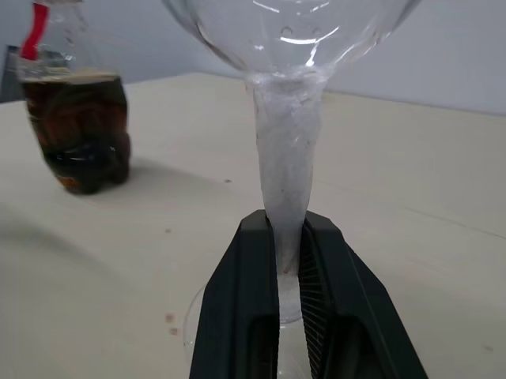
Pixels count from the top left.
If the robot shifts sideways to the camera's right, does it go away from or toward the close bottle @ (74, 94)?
away from
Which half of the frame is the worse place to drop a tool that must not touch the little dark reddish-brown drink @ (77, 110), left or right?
left
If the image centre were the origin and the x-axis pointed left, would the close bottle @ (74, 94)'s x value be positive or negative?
positive
